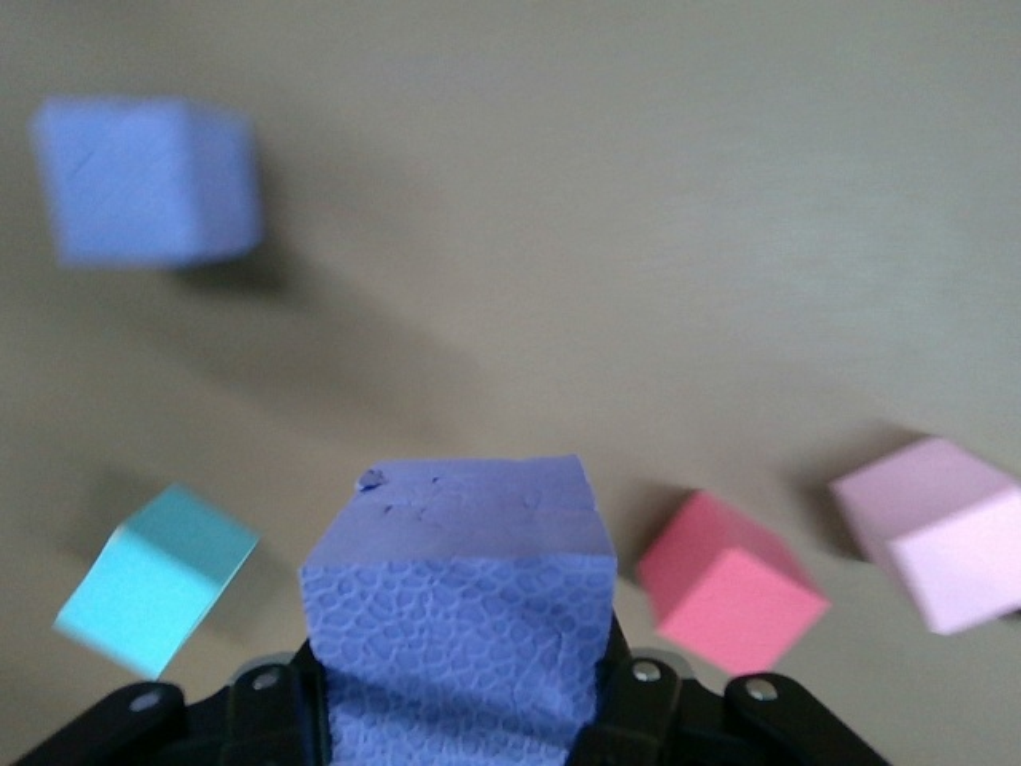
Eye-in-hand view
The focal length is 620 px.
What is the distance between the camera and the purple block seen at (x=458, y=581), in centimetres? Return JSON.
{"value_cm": 11.3}
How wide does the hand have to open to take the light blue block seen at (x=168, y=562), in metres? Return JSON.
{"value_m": 0.059}
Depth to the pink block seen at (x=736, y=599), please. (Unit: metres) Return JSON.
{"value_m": 0.299}
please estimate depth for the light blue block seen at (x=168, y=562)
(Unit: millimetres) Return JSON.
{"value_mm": 307}
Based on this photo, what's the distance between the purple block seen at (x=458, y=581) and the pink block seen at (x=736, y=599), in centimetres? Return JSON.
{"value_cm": 23.0}
